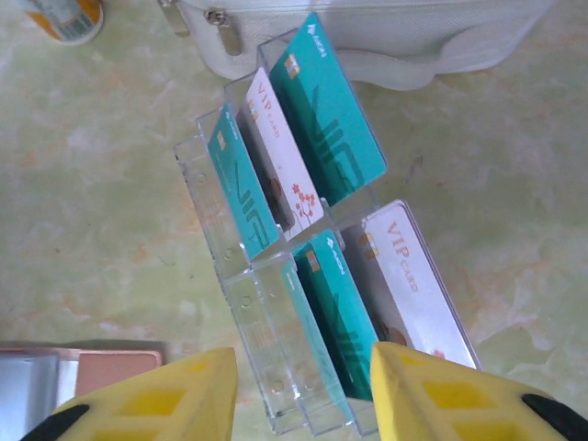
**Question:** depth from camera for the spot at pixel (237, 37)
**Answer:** roughly 22.4 cm

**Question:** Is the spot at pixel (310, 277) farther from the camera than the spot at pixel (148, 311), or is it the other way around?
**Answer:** the spot at pixel (148, 311)

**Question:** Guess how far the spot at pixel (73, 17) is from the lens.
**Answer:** roughly 27.5 cm

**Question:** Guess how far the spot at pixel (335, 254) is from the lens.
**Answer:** roughly 17.2 cm

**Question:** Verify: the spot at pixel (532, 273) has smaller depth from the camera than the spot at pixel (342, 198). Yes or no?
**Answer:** no

